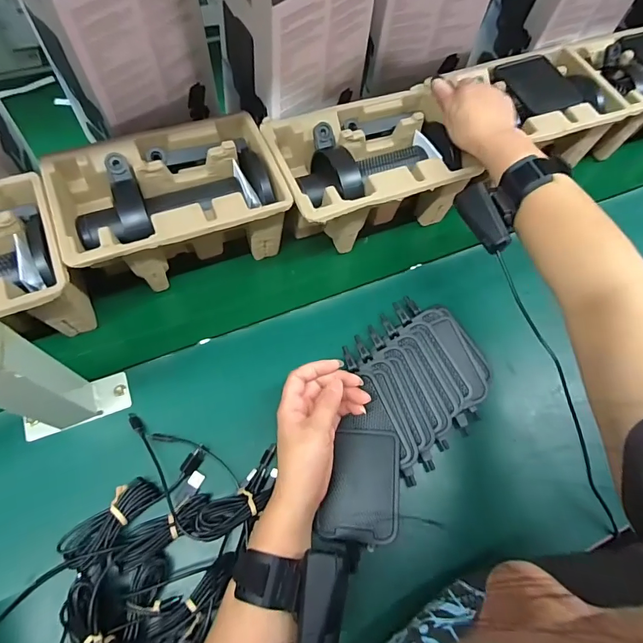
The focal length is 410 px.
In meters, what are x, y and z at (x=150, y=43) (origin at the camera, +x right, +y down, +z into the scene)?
(-0.178, -0.288, 0.429)

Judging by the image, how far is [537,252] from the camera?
0.384 meters

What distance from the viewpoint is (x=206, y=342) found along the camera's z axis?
0.479m

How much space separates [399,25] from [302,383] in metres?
0.448

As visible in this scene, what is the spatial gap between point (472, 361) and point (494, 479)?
0.135 m

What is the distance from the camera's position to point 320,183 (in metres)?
0.507

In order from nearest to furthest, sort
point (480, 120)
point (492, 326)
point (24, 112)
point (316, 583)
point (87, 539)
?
1. point (316, 583)
2. point (87, 539)
3. point (480, 120)
4. point (492, 326)
5. point (24, 112)

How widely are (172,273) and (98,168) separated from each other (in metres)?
0.137

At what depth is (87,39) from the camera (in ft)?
1.245

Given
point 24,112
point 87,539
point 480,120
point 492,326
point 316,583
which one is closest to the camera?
point 316,583

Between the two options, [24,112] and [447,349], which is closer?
[447,349]

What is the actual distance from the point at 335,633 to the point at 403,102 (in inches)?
21.74

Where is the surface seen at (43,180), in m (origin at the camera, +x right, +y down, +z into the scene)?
(-0.275, -0.139, 0.408)

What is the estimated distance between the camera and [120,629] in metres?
0.338

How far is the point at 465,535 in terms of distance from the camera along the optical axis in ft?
1.410

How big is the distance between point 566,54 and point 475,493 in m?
0.589

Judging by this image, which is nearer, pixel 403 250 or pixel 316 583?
pixel 316 583

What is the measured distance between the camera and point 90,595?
1.092 ft

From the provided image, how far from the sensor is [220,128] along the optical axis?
0.472 metres

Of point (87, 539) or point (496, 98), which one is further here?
point (496, 98)

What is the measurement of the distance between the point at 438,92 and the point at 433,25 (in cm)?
10.0

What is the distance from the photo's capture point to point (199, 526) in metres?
0.359

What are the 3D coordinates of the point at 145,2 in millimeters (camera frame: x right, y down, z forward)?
(-170, -309, 400)
